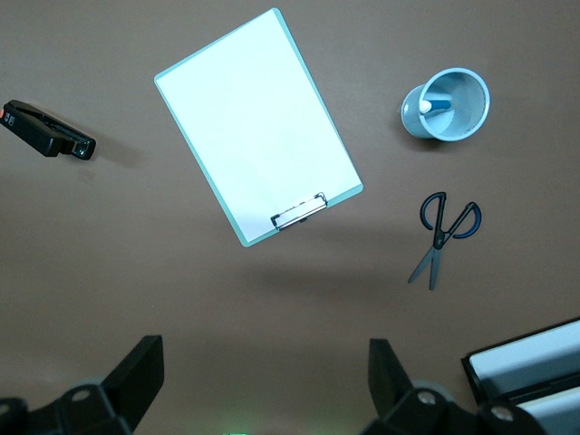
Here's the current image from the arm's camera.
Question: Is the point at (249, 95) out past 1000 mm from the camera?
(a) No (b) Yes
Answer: a

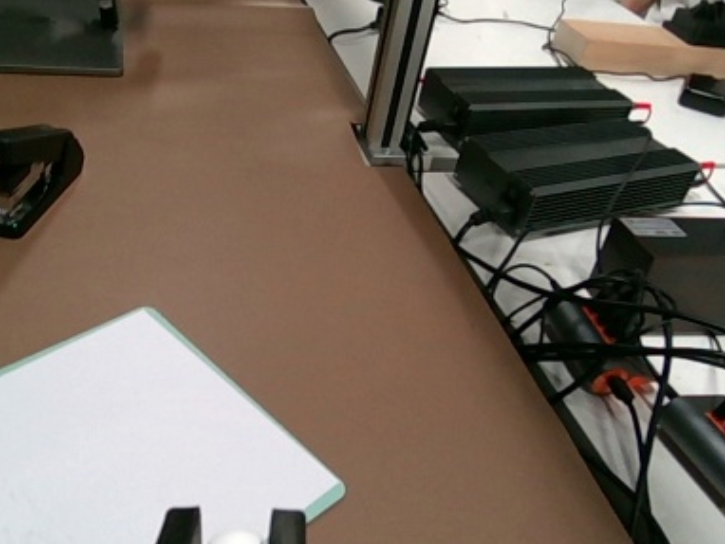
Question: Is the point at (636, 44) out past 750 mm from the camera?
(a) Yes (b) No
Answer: a

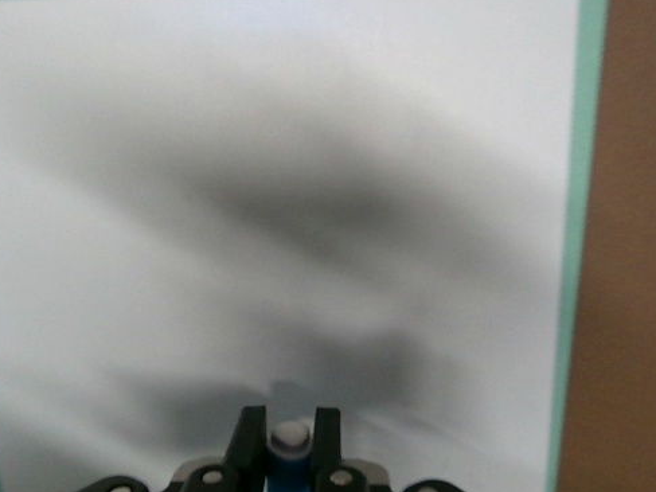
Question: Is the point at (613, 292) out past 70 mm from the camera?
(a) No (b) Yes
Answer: b

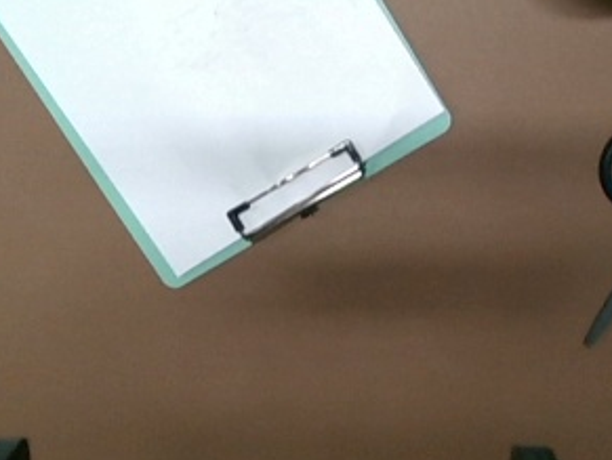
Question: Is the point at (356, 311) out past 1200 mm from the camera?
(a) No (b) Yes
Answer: a

